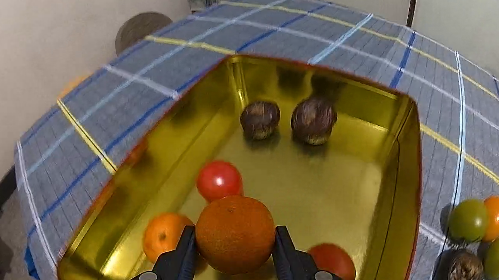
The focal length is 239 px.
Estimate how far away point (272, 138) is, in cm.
20.7
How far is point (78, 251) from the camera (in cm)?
12.5
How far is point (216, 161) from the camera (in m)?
0.16
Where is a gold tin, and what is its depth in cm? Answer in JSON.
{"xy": [372, 187], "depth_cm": 16.4}
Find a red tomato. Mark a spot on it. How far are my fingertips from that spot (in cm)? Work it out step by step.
Where the fingertips would meet: pixel (236, 236), depth ≈ 12.9 cm
Red tomato: pixel (219, 180), depth ≈ 15.7 cm
Ahead = object depth - fingertip depth = 15.7 - 12.9 = 2.8 cm
Right of the fingertips ≈ -1.1 cm
Down from the fingertips ≈ -3.0 cm
Straight-line distance = √(ahead² + right² + down²) = √(2.8² + (-1.1)² + (-3.0)²) = 4.2 cm
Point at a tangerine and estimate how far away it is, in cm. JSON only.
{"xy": [235, 234], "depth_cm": 10.3}
